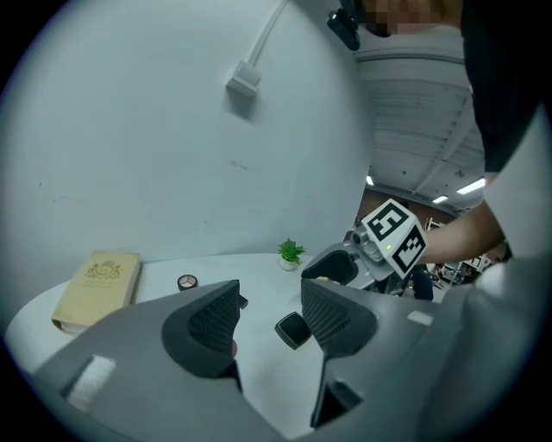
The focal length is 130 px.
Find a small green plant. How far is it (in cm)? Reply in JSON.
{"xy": [290, 250], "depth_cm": 43.7}
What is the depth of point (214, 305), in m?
0.065
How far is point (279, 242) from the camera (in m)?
0.654
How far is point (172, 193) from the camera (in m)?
0.289
